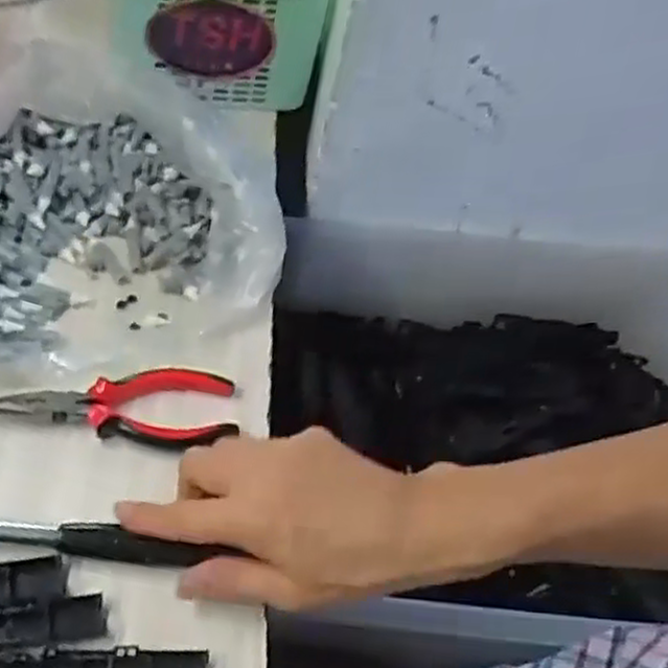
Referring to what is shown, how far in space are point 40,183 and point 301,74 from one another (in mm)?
248

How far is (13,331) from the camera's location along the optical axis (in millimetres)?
492

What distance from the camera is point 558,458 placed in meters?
0.413

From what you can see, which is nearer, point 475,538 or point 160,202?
point 475,538

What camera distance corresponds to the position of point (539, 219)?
768mm

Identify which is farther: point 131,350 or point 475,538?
point 131,350

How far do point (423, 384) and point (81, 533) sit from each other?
1.318 ft

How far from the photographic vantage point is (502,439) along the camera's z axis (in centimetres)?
74.2

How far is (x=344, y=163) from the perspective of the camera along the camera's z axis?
0.697m

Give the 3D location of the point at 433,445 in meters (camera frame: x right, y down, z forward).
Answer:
(0.083, 0.102, 0.745)

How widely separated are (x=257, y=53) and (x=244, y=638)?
0.476 meters

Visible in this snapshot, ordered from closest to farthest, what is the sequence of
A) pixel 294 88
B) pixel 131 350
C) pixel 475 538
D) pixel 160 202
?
pixel 475 538
pixel 131 350
pixel 160 202
pixel 294 88

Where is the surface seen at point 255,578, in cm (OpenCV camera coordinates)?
(-3.9, 12.0, 38.8)

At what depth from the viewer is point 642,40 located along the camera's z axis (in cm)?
69.3

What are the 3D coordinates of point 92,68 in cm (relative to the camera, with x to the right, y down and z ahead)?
(-19.0, -20.6, 62.3)

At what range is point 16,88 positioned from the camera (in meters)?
0.625

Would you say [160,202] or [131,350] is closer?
[131,350]

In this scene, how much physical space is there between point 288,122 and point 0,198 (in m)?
0.267

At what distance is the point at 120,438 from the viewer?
46.1 cm

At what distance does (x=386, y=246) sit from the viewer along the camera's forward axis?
0.760 m

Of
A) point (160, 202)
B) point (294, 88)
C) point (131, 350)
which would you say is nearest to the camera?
point (131, 350)

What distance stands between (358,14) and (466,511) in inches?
15.42

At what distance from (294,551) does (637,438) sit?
17.8cm
